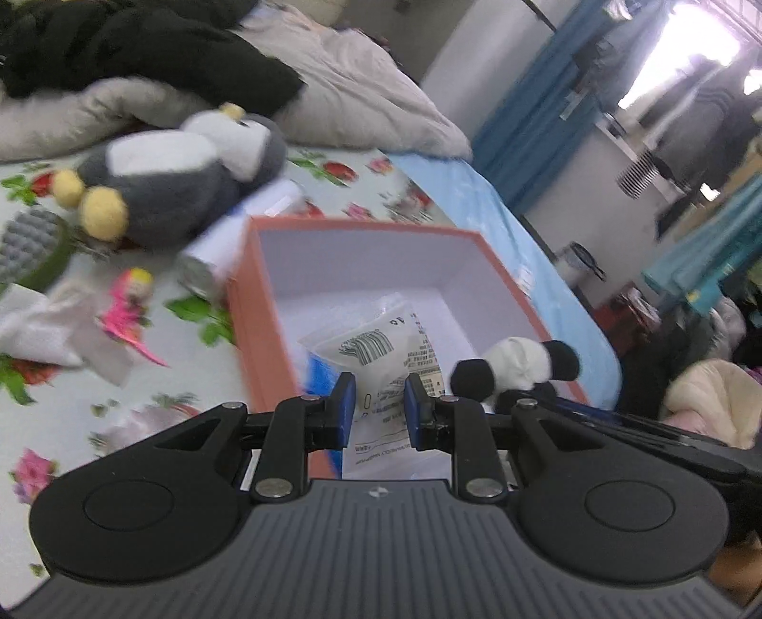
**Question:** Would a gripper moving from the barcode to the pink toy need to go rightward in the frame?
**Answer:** No

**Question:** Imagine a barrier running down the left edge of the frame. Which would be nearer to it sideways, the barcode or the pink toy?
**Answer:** The pink toy

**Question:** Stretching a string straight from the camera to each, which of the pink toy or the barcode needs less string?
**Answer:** The barcode

